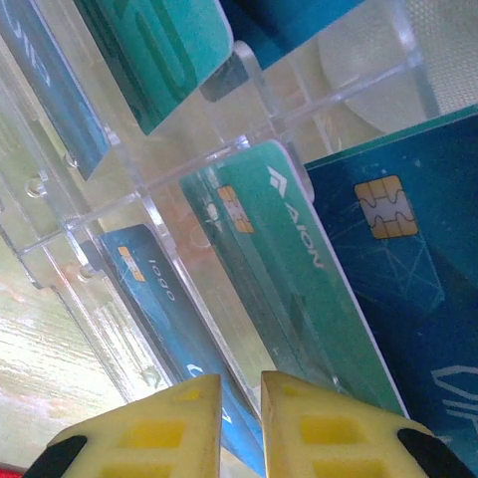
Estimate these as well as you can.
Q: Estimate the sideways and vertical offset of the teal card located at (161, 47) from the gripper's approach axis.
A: left: 15 mm; up: 74 mm
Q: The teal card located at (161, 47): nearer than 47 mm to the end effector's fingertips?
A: no
